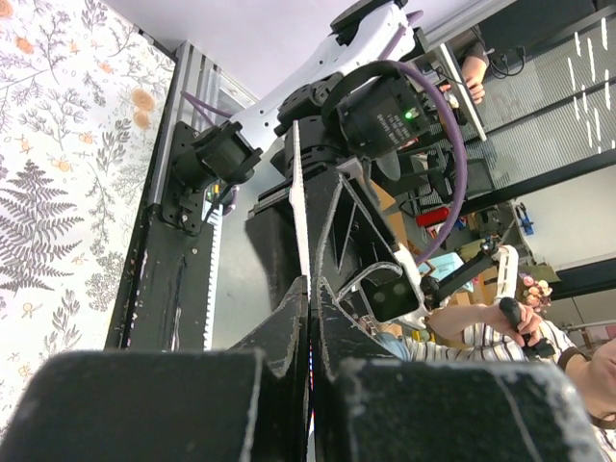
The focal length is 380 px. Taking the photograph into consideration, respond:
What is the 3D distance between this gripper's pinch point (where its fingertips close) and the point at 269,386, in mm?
106

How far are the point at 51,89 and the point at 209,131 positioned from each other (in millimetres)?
206

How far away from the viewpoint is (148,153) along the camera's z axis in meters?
0.586

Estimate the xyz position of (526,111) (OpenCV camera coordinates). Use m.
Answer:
(2.065, -1.177, 3.636)

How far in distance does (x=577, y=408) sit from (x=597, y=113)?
4272 mm

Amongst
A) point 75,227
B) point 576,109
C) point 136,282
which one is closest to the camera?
point 75,227

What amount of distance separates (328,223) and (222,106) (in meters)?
0.662

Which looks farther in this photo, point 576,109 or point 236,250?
point 576,109

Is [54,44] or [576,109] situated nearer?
[54,44]

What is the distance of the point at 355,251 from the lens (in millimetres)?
247

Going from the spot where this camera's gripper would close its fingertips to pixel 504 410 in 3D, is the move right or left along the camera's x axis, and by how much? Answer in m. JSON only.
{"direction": "right", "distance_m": 0.017}

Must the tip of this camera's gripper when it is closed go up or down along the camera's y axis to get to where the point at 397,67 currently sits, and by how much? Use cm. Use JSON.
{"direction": "up", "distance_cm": 13.7}

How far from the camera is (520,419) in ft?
0.097

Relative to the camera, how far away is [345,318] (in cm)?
9.7

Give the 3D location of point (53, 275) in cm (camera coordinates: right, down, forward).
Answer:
(-29.5, 5.0, 42.3)

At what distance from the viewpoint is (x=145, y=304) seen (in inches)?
19.65

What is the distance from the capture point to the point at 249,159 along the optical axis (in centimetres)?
54.8

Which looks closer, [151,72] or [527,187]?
[151,72]

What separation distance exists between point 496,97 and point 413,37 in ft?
12.789

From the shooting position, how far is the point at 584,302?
3579 mm

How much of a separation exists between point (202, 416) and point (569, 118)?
4291 mm

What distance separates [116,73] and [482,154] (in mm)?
3951

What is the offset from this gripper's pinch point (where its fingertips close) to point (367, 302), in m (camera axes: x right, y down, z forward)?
(0.045, 0.037, 0.155)

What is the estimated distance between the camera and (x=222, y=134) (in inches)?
20.91

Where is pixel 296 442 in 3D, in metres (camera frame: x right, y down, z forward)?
(-0.003, 0.039, 0.070)

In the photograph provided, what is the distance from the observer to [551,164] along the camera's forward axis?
357.0cm

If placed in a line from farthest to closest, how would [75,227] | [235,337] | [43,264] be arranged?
[235,337], [75,227], [43,264]
